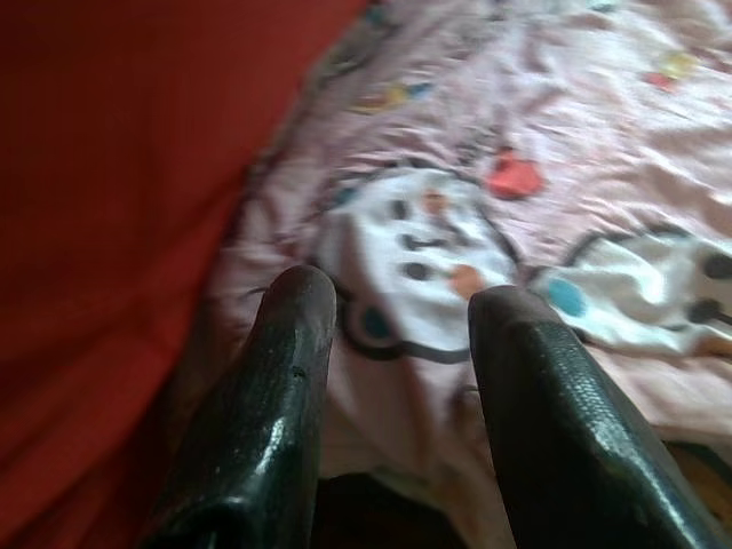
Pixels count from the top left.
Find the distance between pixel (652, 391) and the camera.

26.0 centimetres

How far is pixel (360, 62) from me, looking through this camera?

56.7 centimetres

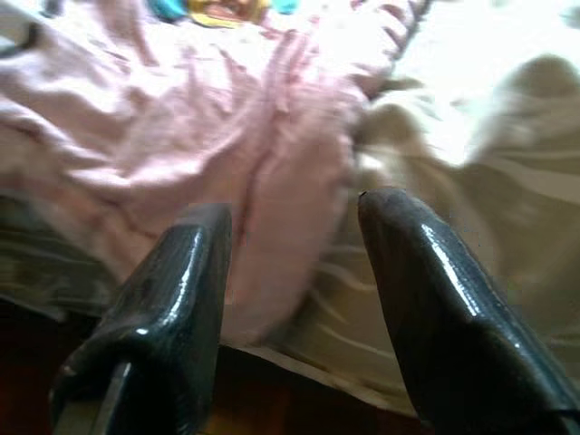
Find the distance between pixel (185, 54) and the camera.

25.6 centimetres

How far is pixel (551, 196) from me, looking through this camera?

18.6 centimetres

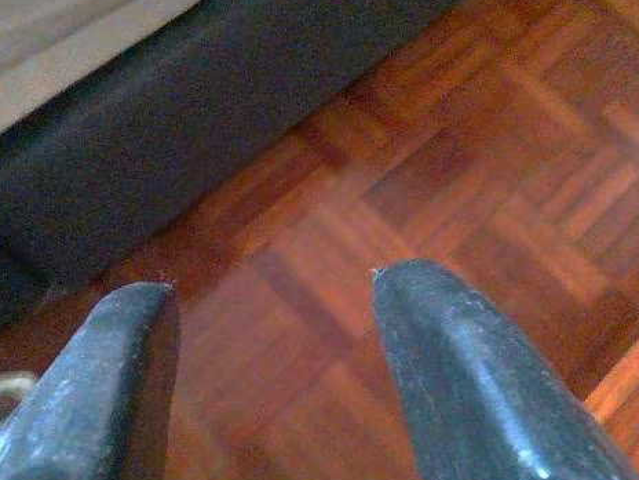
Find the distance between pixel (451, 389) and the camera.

6.9 centimetres

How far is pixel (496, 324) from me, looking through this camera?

7.1 centimetres

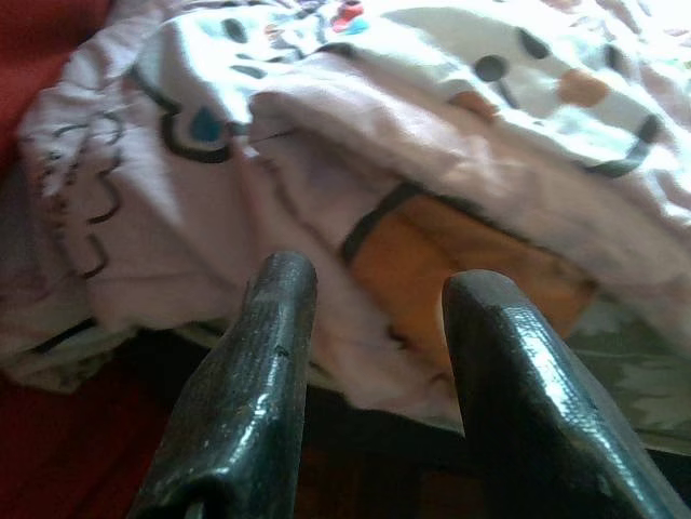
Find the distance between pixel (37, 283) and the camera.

33.4 centimetres

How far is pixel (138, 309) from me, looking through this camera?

28.8 centimetres

